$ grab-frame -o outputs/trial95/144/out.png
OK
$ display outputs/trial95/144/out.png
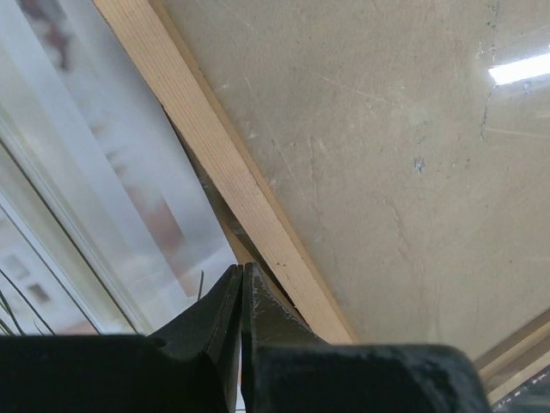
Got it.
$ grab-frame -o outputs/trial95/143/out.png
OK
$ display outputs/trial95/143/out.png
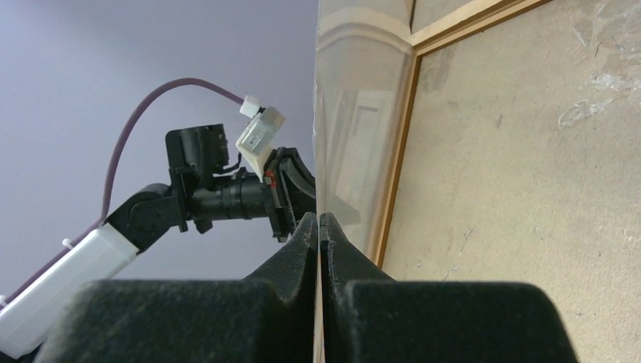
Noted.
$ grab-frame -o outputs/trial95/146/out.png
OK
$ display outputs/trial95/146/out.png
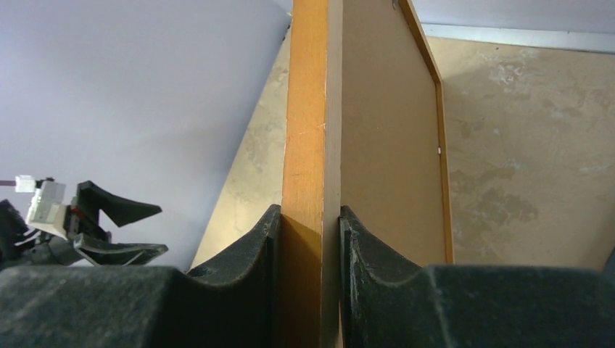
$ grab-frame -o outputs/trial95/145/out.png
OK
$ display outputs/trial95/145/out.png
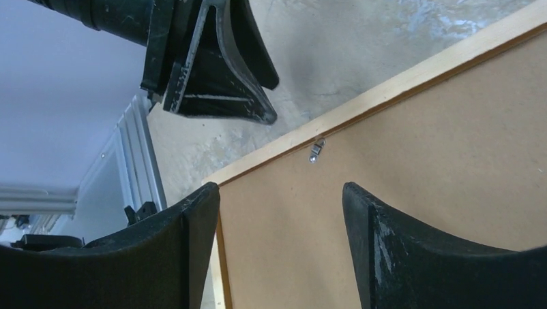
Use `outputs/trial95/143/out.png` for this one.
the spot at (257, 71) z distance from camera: 71.9 cm
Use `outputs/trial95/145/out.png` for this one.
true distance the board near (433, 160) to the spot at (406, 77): 5.8 cm
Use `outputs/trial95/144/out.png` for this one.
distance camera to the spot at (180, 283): 15.1 cm
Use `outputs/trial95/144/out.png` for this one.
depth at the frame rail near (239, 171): 13.4 cm
